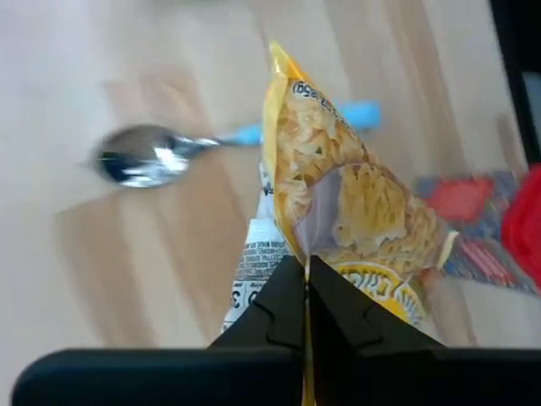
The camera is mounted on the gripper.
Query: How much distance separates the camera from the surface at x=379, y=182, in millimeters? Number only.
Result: 126
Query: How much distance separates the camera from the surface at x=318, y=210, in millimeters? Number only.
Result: 106
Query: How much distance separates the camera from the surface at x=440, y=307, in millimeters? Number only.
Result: 248
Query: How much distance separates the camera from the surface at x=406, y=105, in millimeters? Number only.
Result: 235
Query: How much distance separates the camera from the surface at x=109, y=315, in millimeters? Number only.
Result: 168
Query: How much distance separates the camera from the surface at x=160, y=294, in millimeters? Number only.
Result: 177
